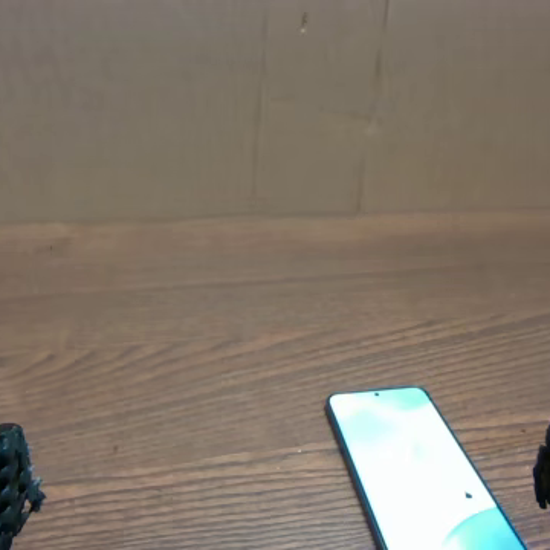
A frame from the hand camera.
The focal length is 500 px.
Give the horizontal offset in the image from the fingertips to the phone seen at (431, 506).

90 mm to the right.

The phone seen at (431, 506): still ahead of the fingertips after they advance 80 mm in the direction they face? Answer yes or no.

Yes.

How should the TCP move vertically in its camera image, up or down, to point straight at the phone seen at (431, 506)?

Down.

